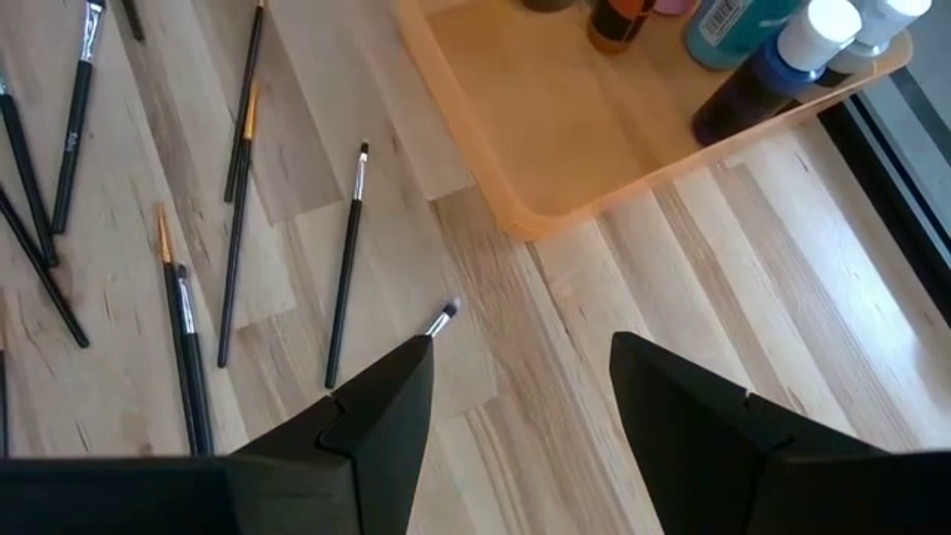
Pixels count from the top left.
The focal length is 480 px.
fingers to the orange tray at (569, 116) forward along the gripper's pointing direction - 22.8 centimeters
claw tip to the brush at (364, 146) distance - 21.5 centimeters
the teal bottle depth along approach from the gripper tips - 22.8 centimeters
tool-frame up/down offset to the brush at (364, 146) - up 2.3 centimeters
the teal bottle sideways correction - right 14.1 centimeters
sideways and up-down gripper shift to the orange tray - right 4.4 centimeters, up 3.8 centimeters
